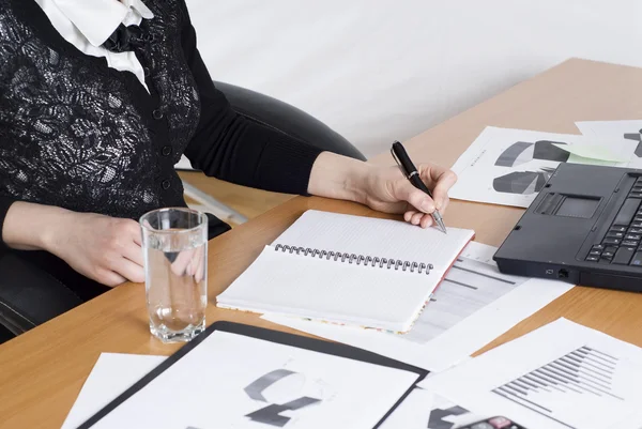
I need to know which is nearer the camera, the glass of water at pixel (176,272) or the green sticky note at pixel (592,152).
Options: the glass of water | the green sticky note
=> the glass of water
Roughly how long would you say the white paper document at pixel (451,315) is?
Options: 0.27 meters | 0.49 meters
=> 0.27 meters
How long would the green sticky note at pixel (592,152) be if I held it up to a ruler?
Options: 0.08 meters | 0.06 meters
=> 0.08 meters
